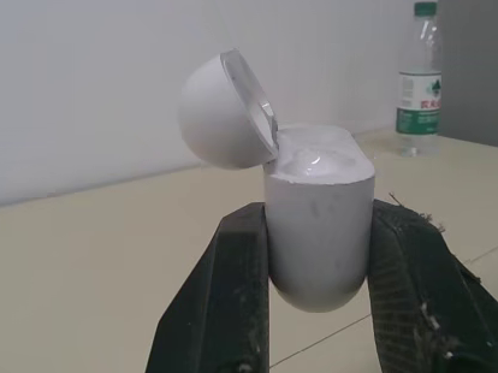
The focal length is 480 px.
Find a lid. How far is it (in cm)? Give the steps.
Location: (227, 124)
Opposite edges: (200, 68), (249, 166)
Apparent size = √((249 − 200)² + (166 − 68)²) = 110 px
Actual size ≈ 1.9 cm
Distance = focal length × actual size ÷ apparent size = 480 × 1.9 ÷ 110 = 8.3 cm
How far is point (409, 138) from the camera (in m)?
0.707
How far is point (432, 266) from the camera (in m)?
0.071
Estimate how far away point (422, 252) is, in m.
0.074
